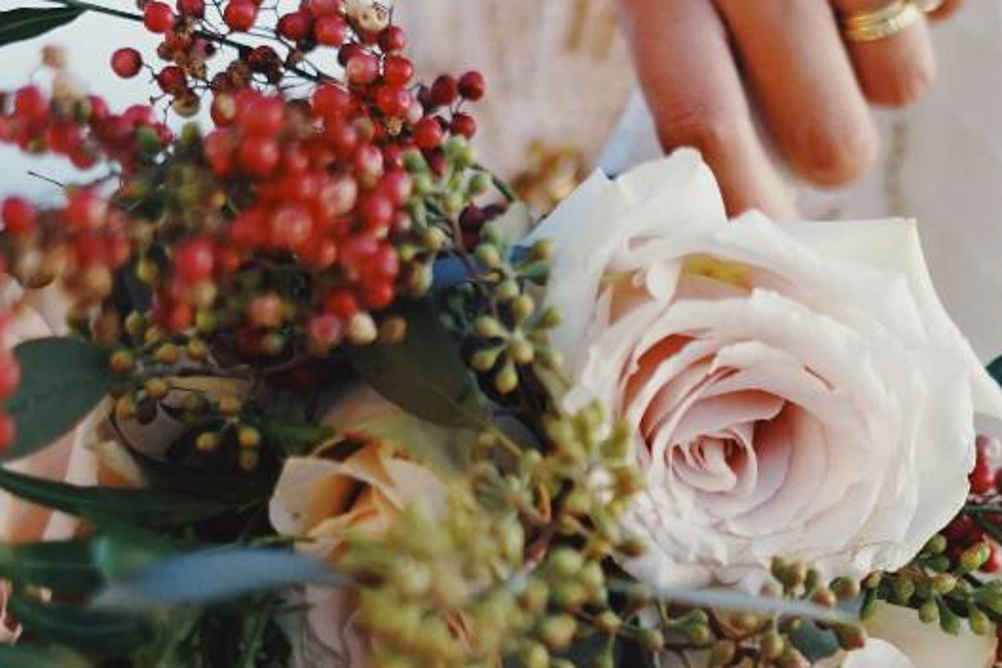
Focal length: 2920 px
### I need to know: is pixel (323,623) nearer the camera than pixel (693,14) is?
yes

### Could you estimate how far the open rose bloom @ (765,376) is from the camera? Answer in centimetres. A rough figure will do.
54

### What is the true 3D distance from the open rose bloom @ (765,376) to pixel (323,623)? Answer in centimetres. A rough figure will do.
9

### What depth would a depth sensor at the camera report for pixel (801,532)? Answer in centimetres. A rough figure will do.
55

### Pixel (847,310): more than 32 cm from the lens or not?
yes

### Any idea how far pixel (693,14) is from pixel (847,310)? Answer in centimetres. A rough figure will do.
13

